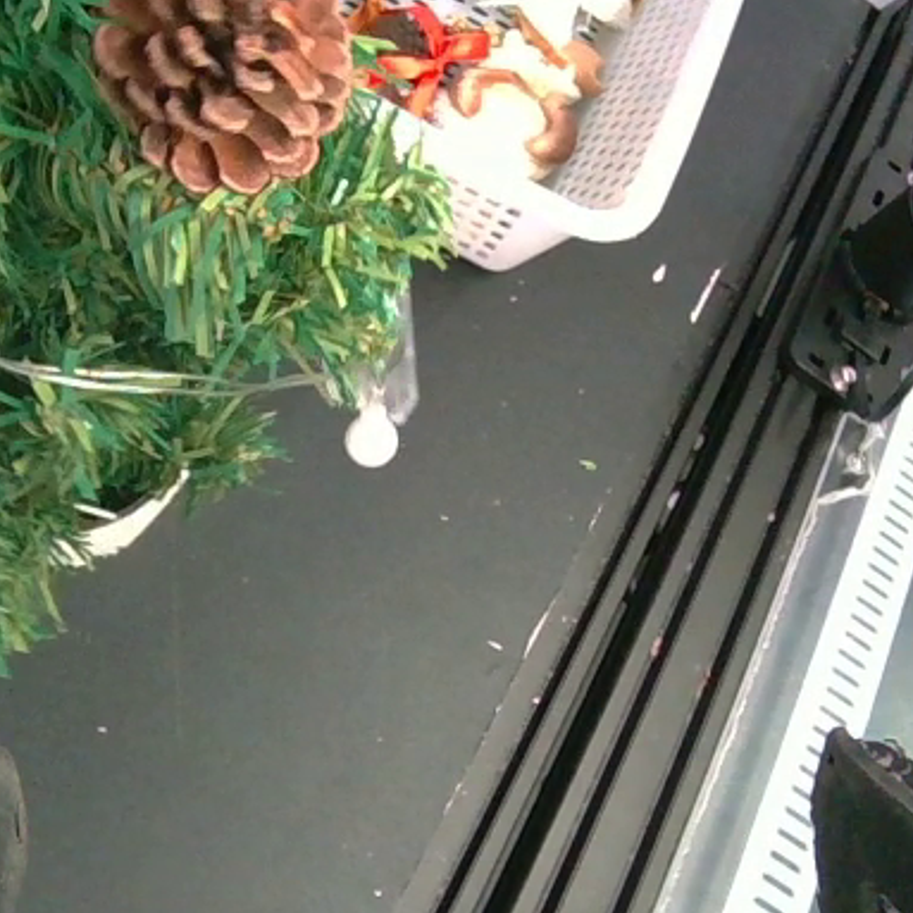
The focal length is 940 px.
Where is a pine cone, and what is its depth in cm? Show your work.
Pixel: (220, 53)
Endpoints: (96, 56), (349, 56)
Apparent size = 349 − 96 = 253 px
Actual size ≈ 4.1 cm
Distance = focal length × actual size ÷ apparent size = 940 × 4.1 ÷ 253 = 15.2 cm
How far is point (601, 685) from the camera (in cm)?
43.5
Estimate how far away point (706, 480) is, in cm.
48.8
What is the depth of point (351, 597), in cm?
41.1
